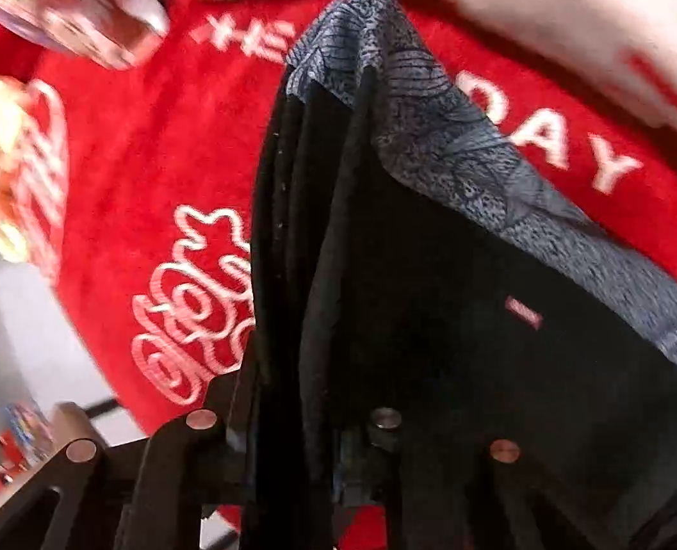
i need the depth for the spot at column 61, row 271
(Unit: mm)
Roughly 360 mm.
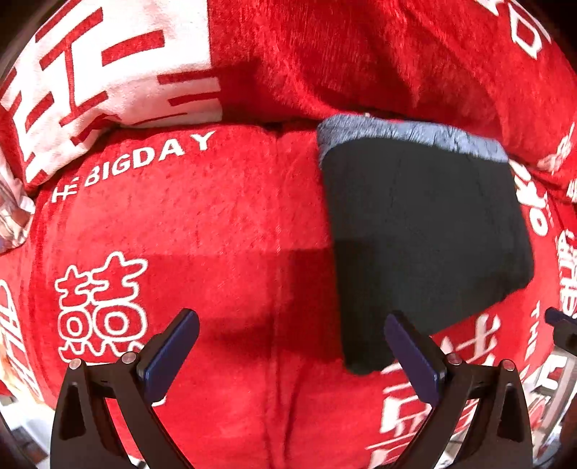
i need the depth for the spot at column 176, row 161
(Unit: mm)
Roughly 224 mm.
